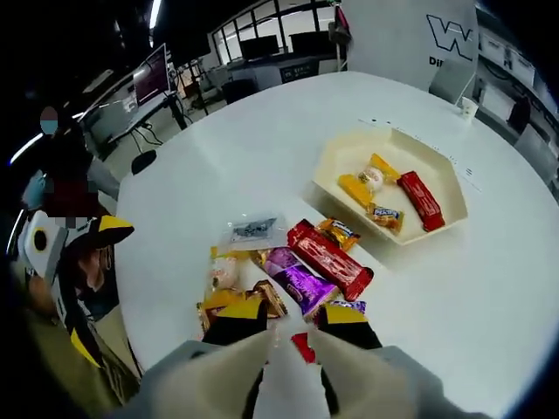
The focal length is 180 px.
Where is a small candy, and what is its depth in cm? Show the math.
Position in the image: (333, 229)
Opposite edges: (323, 221), (353, 243)
Size in pixels = √((353 − 323)² + (243 − 221)²) = 37 px
Real size ≈ 3.8 cm
Depth = focal length × real size ÷ size in pixels = 180 × 3.8 ÷ 37 = 18.5 cm
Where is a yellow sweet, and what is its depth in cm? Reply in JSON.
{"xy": [348, 182], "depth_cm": 20.8}
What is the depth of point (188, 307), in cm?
16.1
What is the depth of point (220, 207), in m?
0.238
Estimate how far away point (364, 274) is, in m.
0.151
